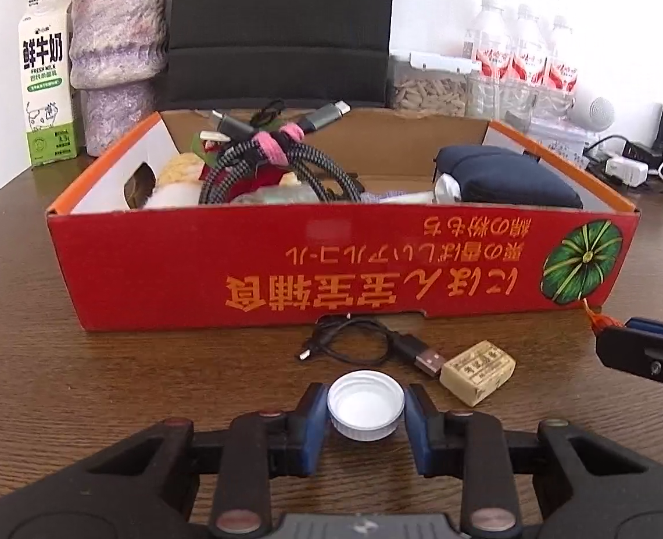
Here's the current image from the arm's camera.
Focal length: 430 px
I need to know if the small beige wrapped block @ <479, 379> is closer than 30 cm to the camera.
Yes.
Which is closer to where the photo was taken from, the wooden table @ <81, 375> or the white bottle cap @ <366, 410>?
white bottle cap
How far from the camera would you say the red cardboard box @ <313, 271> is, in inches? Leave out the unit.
8.1
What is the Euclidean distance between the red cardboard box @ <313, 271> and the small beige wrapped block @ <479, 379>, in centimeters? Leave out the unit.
9.1
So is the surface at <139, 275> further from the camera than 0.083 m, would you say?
Yes.
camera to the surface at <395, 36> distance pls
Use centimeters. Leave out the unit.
54.3
